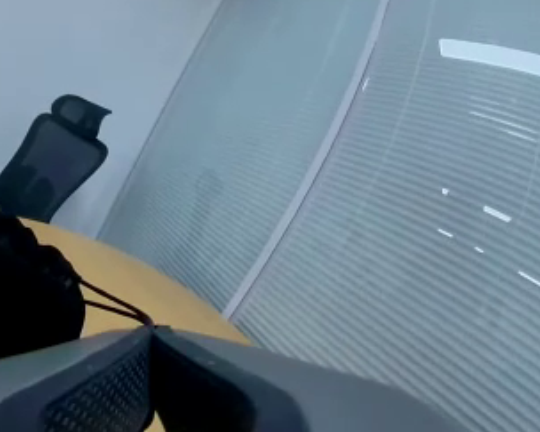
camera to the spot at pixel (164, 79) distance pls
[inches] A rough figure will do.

About 58in

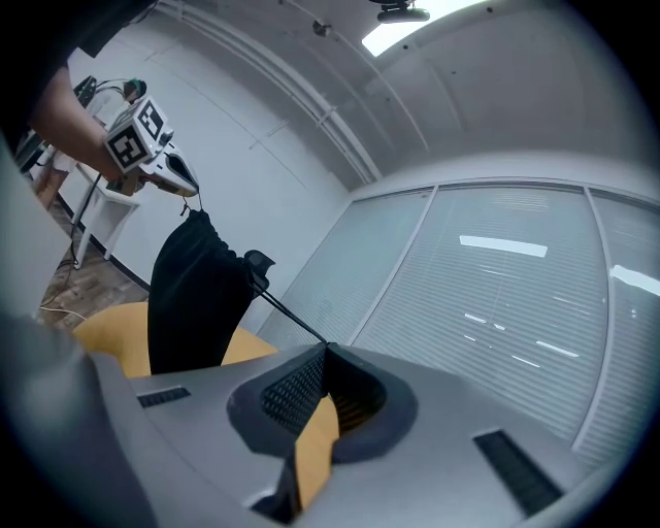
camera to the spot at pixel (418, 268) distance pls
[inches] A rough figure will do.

About 32in

